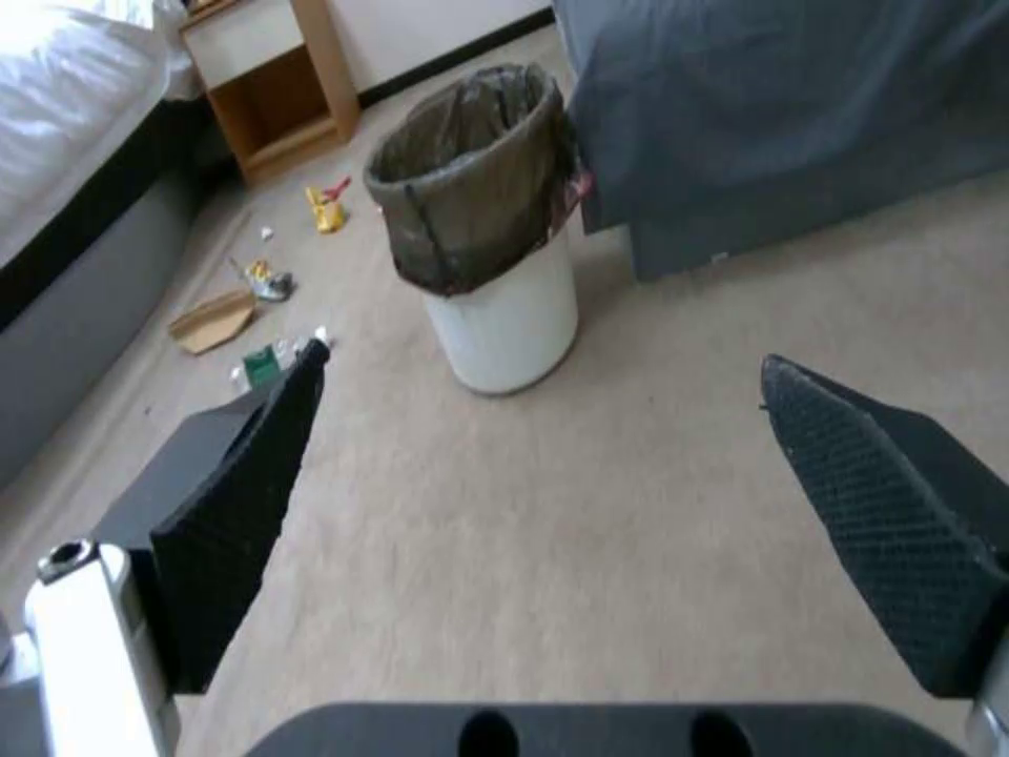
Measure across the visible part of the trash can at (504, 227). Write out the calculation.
Physical span ≈ 22.2 cm
Edge pixels: (397, 267), (568, 204)
Apparent span = √((568 - 397)² + (267 - 204)²) = 182 px
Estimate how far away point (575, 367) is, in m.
0.69
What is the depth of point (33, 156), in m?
1.06
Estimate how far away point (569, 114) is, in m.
0.62
